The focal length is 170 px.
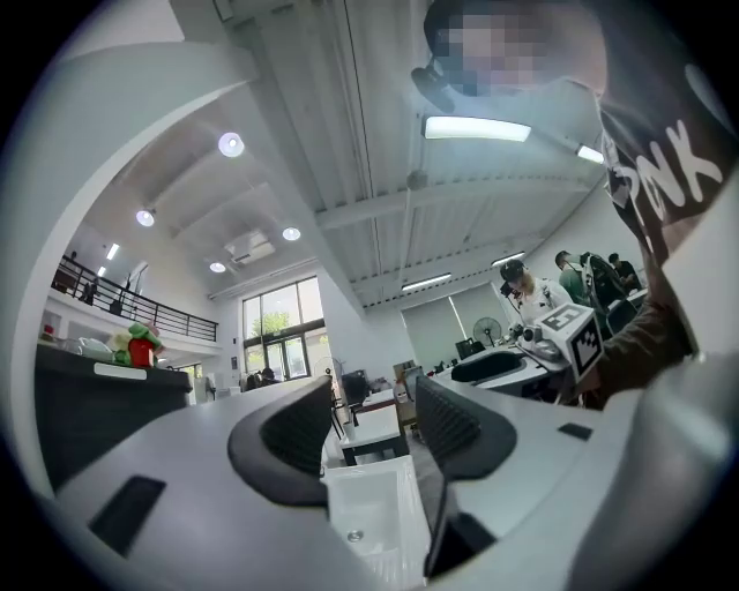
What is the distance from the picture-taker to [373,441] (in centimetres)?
102.3

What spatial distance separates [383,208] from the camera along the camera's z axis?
188.1cm

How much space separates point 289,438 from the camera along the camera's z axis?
0.055 m

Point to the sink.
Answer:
[371, 521]

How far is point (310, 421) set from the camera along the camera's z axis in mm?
68
